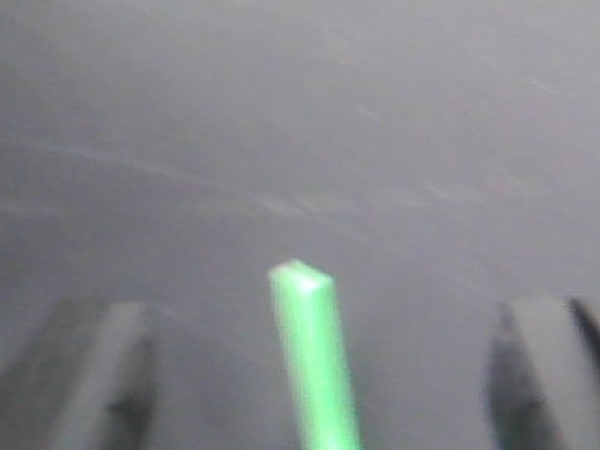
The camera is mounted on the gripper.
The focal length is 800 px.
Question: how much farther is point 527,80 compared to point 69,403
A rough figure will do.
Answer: about 8 inches

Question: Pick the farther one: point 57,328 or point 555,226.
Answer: point 555,226

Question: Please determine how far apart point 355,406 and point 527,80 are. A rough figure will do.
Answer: about 6 inches

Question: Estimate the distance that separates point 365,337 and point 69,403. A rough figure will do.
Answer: about 6 inches

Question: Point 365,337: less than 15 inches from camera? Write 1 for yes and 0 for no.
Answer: 1

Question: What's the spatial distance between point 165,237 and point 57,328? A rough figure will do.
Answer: about 5 inches

